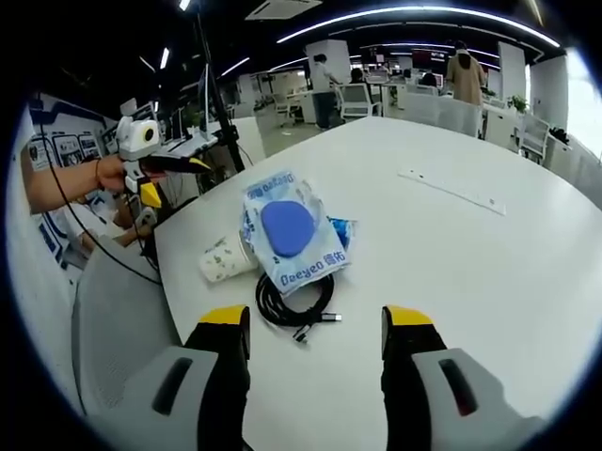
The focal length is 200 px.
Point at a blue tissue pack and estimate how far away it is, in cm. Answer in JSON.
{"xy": [289, 232], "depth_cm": 29.3}
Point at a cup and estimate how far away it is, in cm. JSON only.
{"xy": [230, 258], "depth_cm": 26.7}
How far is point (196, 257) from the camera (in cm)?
35.2
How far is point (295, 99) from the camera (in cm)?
410.0
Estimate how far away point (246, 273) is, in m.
0.305
